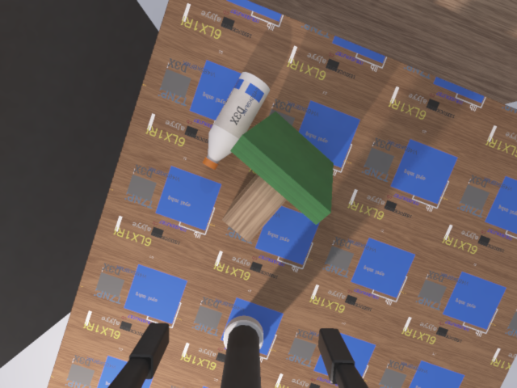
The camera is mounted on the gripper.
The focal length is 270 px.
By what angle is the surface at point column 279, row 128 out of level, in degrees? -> 65
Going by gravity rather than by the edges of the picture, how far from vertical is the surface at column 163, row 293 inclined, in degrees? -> 90
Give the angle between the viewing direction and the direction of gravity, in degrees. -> 6
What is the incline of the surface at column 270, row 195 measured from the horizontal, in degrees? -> 0
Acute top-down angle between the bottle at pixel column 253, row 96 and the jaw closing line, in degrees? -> 63
